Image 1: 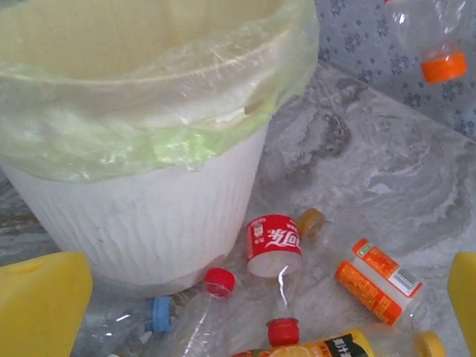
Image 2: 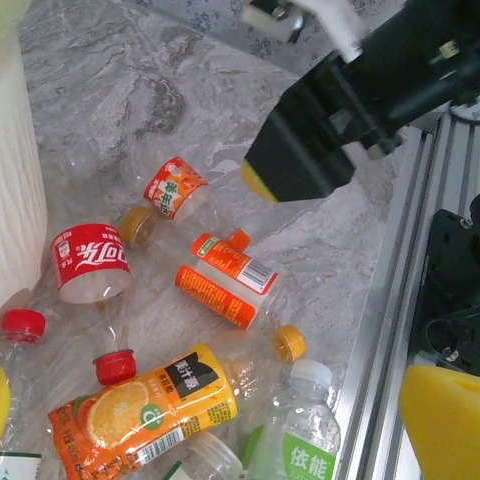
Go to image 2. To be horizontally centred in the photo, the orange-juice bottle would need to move right.
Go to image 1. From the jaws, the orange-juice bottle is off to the right as seen in the photo.
